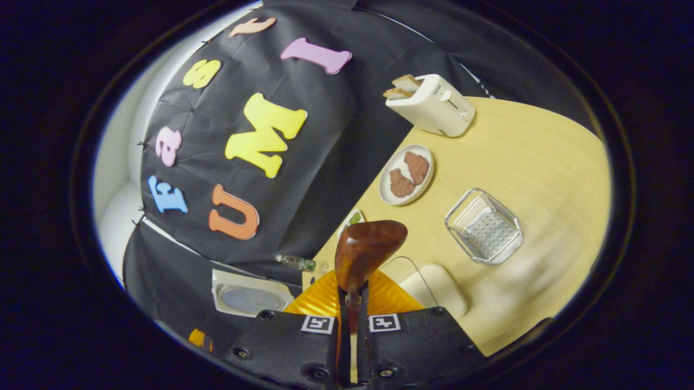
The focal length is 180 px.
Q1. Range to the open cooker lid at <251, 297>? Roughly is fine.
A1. 14 in.

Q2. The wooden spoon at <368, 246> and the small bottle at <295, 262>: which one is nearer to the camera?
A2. The wooden spoon.

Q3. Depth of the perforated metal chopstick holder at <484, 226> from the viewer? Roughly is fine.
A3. 9 in.

